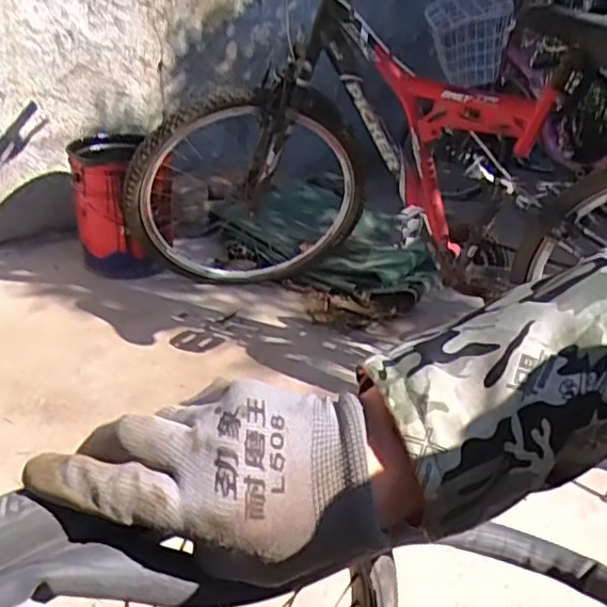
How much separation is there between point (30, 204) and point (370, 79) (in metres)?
1.208

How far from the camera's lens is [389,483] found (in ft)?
0.956

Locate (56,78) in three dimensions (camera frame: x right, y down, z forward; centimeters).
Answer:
(-71.6, -65.1, 183.3)

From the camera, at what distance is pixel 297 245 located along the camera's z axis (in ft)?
6.604

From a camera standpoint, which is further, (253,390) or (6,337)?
(6,337)

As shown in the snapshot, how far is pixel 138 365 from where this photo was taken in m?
1.482

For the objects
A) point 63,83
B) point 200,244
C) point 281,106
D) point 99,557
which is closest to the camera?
point 99,557

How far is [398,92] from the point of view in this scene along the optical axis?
4.293 ft

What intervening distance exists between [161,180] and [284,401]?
1470 mm

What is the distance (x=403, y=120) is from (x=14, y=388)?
3.318 ft

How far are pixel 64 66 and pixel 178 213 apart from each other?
0.537 meters

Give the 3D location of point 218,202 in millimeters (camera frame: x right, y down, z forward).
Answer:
(-282, -335, 2092)

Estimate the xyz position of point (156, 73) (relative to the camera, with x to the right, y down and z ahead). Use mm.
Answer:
(-468, -732, 2013)

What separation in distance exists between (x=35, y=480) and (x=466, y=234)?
1.273 m

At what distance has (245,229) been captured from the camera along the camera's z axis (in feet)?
6.744

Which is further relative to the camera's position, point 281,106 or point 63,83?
point 63,83

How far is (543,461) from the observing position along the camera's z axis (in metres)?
0.299

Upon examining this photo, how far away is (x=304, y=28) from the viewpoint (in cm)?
207.7

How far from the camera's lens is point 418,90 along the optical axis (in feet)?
4.372

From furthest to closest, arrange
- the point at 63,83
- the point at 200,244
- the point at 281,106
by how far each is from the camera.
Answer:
the point at 200,244
the point at 63,83
the point at 281,106

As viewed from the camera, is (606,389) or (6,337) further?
(6,337)

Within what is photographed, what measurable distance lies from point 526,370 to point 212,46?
6.728ft

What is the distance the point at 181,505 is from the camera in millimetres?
266
